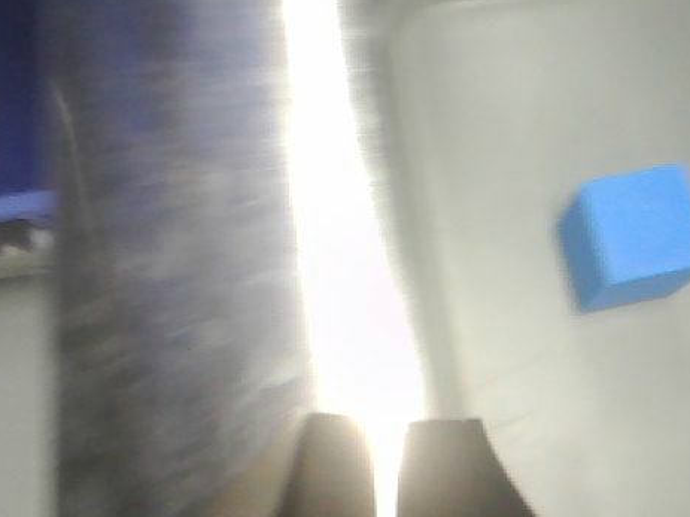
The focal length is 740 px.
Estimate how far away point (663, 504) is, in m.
0.24
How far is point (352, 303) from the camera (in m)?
0.26
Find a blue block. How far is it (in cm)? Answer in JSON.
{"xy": [634, 230], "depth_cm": 23.4}
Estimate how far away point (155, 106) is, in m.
0.29
